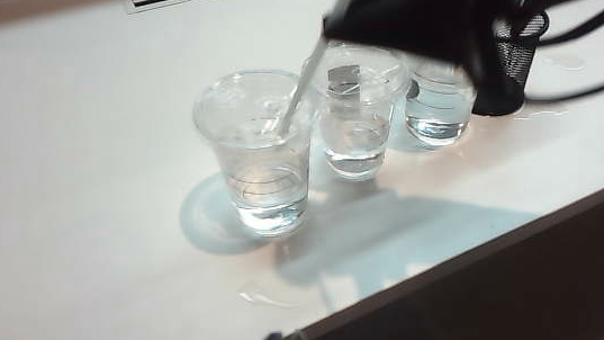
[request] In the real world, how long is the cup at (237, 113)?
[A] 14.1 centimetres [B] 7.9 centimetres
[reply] [A] 14.1 centimetres
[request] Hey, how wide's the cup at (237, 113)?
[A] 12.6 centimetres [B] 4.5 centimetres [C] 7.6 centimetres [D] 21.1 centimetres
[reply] [C] 7.6 centimetres
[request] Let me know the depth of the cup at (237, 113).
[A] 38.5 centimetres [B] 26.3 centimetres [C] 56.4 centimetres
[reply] [A] 38.5 centimetres
